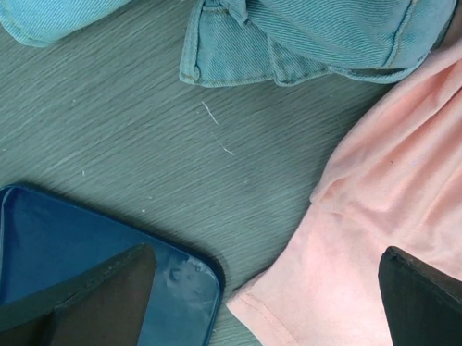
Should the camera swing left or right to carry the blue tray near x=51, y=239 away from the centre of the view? right
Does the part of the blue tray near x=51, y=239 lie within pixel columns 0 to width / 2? yes
